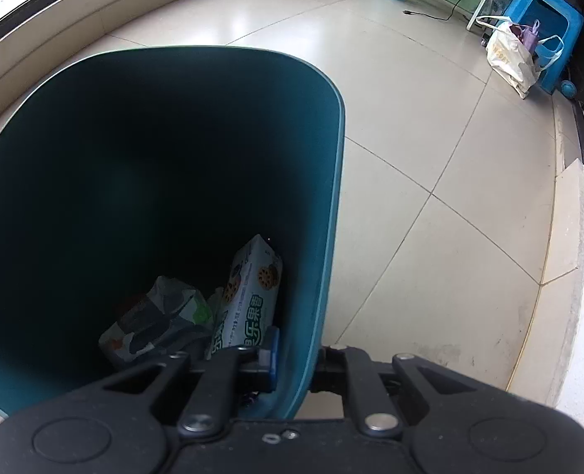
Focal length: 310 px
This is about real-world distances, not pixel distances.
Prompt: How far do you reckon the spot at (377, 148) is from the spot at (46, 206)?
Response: around 509 mm

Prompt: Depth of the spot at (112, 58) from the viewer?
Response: around 150 mm

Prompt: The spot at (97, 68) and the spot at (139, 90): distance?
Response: around 35 mm

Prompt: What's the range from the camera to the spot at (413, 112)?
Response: around 602 mm

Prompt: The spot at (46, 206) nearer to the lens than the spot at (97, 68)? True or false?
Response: false

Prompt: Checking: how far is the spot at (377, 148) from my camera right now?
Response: around 536 mm

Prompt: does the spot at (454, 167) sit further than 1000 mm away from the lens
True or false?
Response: false

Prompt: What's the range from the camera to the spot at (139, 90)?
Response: around 176 mm

